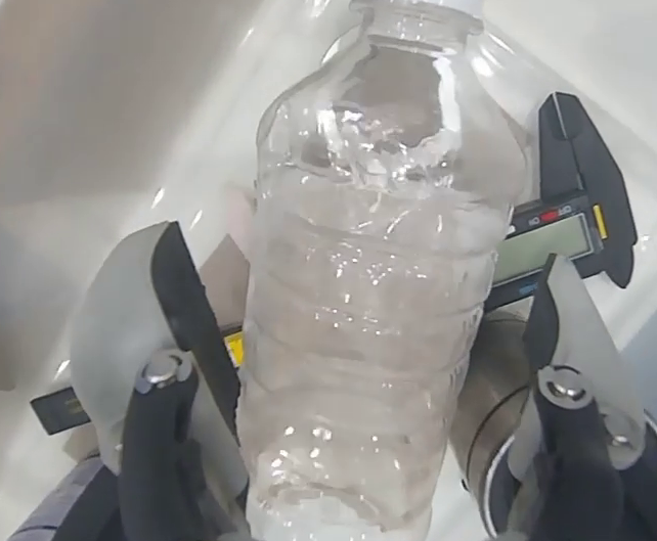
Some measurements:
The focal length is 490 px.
Between the spot at pixel (x=94, y=234) and the spot at pixel (x=226, y=453), the greater distance from the camera belongs to the spot at pixel (x=94, y=234).
In camera coordinates, the spot at pixel (x=406, y=463) has a depth of 110 mm.
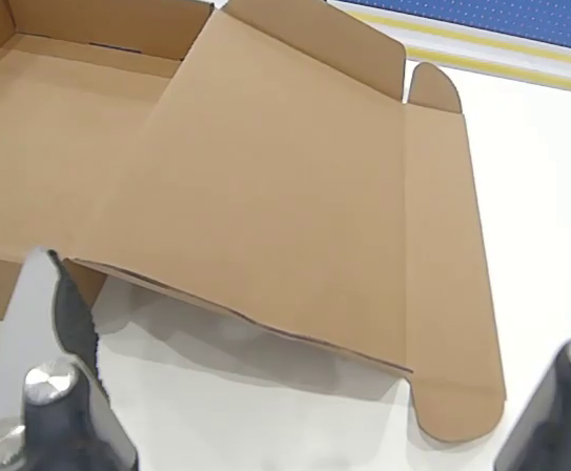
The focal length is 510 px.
Between the spot at pixel (x=160, y=162) and the spot at pixel (x=125, y=31), the greater distance from the camera belongs to the spot at pixel (x=125, y=31).
In camera coordinates, the spot at pixel (x=517, y=316) has a depth of 350 mm.
